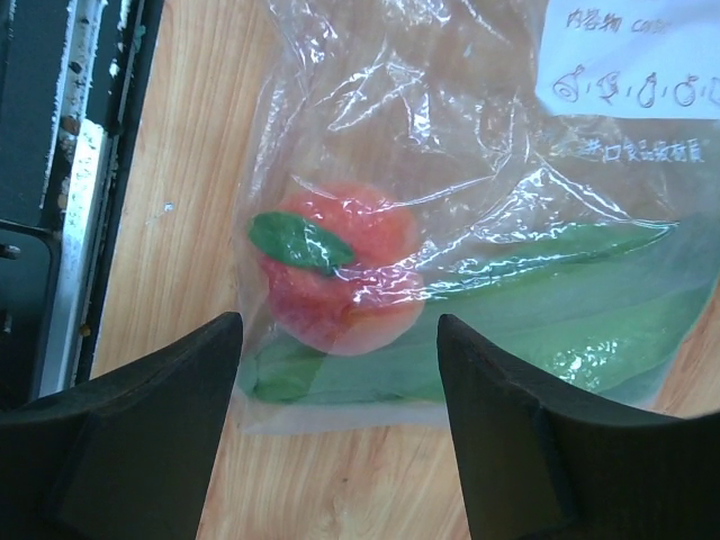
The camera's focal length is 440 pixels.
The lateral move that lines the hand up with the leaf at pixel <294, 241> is 0.017 meters to the left.
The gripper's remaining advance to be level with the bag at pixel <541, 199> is 0.047 meters.
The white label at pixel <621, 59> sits 0.134 meters from the gripper's fingertips.
